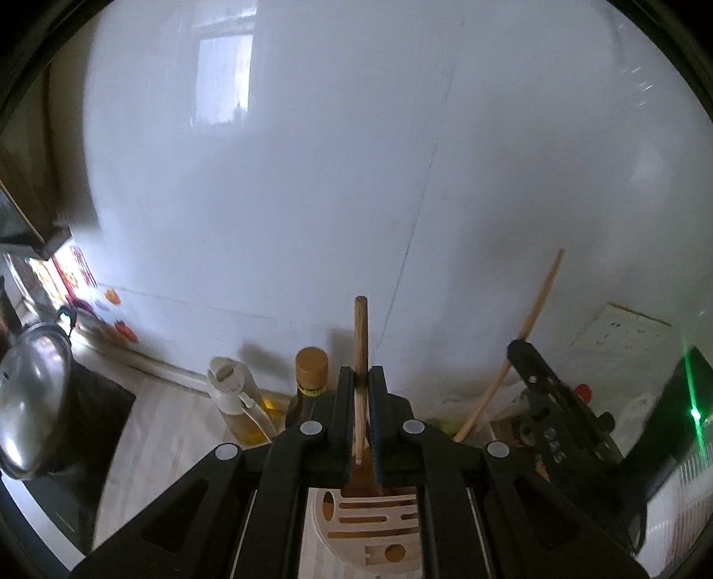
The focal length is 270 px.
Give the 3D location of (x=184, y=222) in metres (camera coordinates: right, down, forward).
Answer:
(-0.151, -0.072, 0.196)

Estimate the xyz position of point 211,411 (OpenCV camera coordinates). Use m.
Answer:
(-0.244, 0.179, 0.385)

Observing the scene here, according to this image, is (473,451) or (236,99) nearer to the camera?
(473,451)

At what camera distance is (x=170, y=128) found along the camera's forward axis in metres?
0.135

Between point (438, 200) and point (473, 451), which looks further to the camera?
point (438, 200)

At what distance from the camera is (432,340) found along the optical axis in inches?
10.65

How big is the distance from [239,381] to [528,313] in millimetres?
315

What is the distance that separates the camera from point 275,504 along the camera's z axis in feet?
0.148

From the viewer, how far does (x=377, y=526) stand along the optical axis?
17.0 centimetres

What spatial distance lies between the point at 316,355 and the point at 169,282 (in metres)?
0.185

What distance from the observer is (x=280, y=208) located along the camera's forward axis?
0.186 meters

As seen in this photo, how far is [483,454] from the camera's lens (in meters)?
0.062

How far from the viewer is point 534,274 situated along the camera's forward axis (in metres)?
0.201

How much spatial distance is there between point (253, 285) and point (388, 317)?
0.131 metres

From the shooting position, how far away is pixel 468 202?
0.552 feet

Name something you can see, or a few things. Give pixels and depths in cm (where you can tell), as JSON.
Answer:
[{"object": "oil jug", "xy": [234, 397], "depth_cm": 26.9}, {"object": "dark sauce bottle", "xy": [312, 370], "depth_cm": 23.6}, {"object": "steel pot lid", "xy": [31, 392]}, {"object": "pale wooden chopstick", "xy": [360, 339], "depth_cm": 12.5}, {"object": "beige round utensil holder", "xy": [370, 528], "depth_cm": 16.8}]

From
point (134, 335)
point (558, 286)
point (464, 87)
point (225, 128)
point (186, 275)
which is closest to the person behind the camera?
point (464, 87)

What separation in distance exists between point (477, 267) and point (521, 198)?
0.225ft
